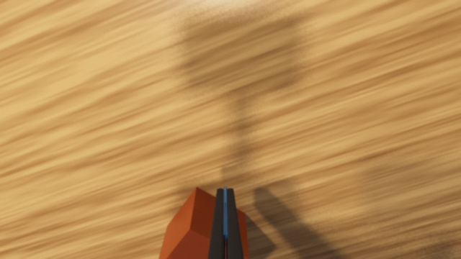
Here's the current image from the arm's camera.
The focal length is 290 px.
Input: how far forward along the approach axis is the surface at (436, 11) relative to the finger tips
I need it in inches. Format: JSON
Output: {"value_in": 1.6}
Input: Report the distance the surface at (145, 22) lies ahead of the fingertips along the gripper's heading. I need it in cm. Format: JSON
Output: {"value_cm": 4.1}
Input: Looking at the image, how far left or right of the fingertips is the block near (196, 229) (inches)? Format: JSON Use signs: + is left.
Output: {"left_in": 0.7}
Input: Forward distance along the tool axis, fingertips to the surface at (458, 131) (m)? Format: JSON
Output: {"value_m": 0.040}
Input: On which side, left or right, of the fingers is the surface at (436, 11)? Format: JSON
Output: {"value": "right"}
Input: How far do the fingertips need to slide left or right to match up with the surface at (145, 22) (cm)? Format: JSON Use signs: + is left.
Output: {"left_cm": 4.6}
